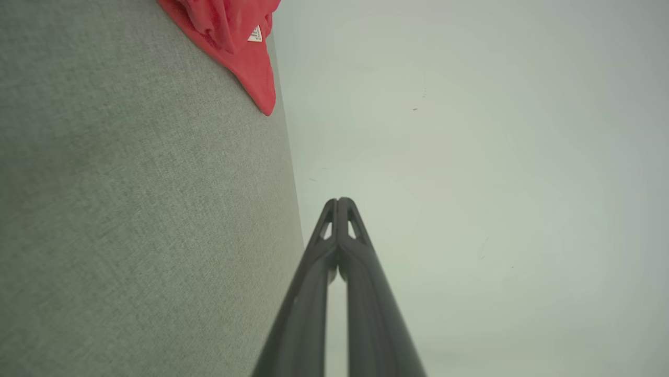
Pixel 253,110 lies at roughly 293 mm from the camera.
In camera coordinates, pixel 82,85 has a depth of 111 mm.
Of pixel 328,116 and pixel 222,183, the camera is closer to pixel 222,183.
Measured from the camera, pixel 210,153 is 209 mm away.
